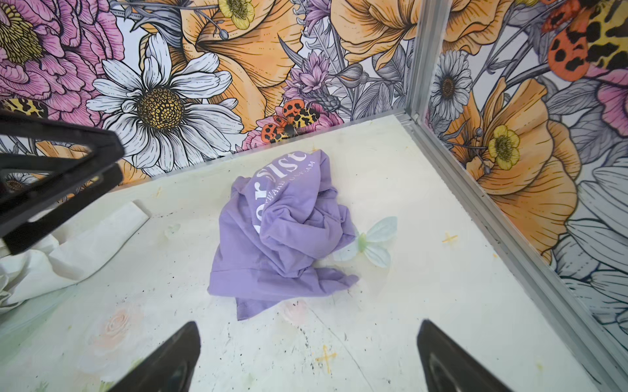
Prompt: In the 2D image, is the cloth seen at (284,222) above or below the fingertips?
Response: above

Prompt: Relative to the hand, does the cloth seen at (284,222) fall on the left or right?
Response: left

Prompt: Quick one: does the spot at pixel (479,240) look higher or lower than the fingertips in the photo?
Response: higher

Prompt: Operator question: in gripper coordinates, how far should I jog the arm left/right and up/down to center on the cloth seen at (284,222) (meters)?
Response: left: 0.026; down: 0.053

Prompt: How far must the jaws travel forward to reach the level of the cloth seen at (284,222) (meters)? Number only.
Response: 0.177

